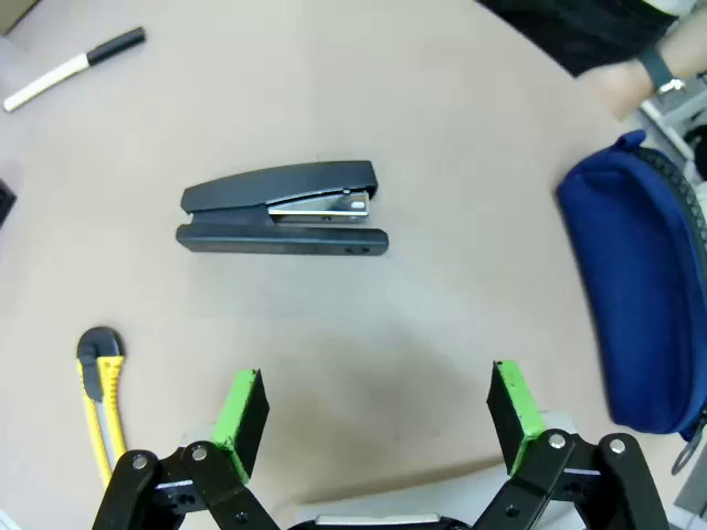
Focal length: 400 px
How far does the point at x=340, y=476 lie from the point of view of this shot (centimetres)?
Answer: 23.7 cm
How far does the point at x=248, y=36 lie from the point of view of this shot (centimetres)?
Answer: 26.0 cm
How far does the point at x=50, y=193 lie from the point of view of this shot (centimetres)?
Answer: 23.1 cm
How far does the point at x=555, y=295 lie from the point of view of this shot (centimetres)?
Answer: 26.6 cm
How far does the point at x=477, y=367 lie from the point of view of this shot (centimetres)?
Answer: 25.4 cm
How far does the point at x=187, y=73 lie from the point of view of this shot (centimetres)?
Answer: 25.2 cm
